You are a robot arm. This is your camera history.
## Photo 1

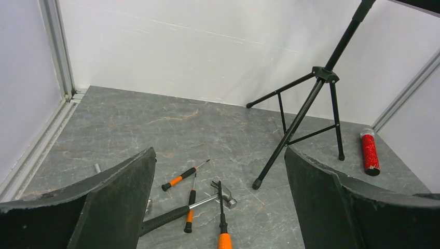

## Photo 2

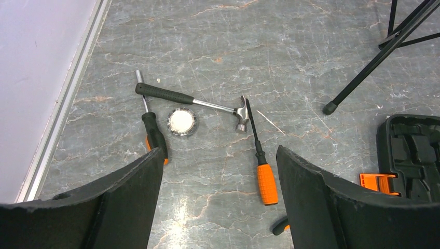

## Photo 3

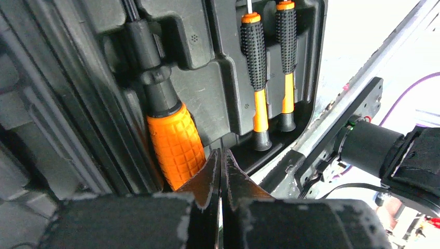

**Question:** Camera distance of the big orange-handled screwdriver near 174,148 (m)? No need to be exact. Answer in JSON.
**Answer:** {"value_m": 0.11}

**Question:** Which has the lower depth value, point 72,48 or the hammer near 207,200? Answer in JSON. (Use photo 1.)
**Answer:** {"value": "hammer near 207,200"}

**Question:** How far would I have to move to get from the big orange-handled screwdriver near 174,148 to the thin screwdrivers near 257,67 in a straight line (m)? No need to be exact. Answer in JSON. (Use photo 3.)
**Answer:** {"value_m": 0.07}

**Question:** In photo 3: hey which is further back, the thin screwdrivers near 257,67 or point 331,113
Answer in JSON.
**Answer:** {"value": "point 331,113"}

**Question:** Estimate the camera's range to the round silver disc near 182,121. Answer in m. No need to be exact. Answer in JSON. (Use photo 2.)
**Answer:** {"value_m": 0.39}

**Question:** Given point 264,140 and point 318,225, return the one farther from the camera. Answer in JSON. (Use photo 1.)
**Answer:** {"value": "point 264,140"}

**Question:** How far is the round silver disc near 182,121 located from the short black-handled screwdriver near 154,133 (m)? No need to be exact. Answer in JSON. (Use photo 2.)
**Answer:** {"value_m": 0.05}

